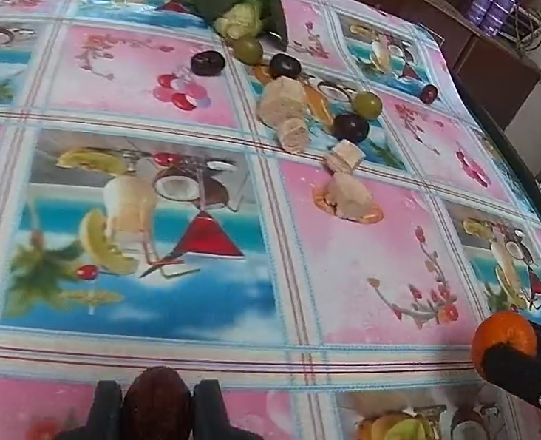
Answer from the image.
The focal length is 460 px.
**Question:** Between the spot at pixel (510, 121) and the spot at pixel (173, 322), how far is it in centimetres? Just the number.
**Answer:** 177.4

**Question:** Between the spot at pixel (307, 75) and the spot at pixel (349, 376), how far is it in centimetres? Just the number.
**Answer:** 28.4

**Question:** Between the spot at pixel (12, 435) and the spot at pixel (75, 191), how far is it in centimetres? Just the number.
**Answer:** 12.4

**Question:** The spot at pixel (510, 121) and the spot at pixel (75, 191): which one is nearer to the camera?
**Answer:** spot at pixel (75, 191)

